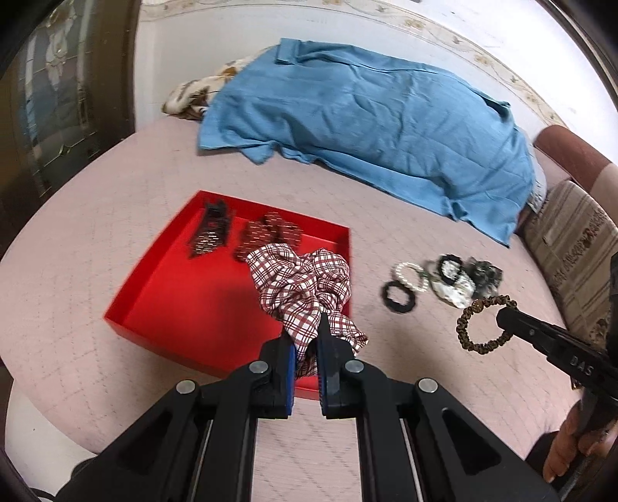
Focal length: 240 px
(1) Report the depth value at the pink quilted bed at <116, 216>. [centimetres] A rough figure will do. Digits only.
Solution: 30
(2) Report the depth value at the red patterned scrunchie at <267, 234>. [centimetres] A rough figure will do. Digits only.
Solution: 30
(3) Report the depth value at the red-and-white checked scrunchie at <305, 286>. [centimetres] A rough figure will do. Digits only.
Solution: 13
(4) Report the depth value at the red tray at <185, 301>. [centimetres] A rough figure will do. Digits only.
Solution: 23
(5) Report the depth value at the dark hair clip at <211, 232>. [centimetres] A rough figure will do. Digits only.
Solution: 27
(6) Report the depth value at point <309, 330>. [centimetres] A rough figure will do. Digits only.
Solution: 10
